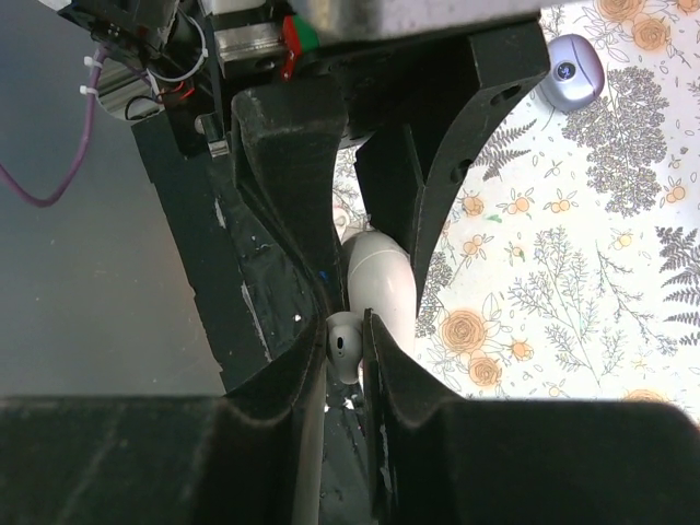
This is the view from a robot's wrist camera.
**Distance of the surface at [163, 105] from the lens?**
about 432 mm

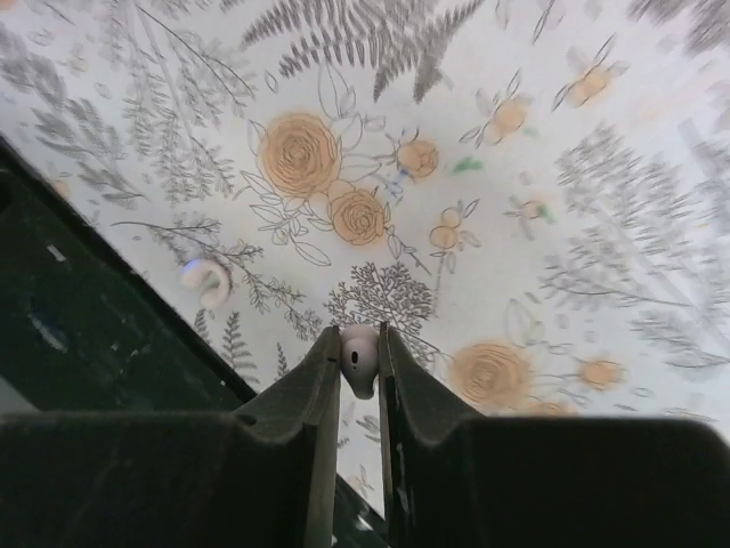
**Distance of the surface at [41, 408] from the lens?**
about 292 mm

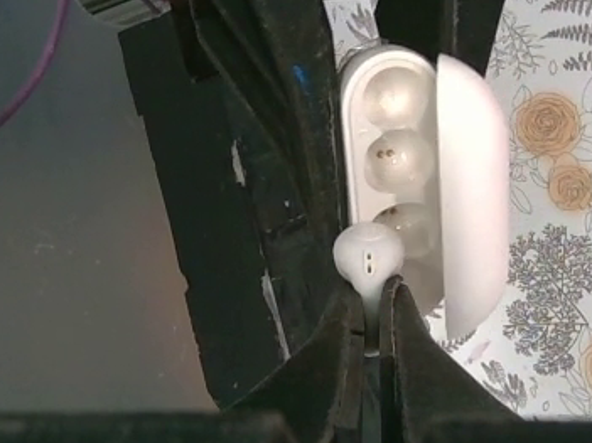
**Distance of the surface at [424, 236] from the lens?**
about 151 mm

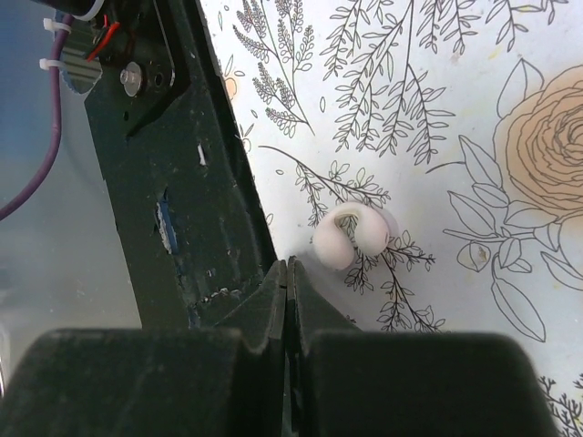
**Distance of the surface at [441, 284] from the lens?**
about 117 mm

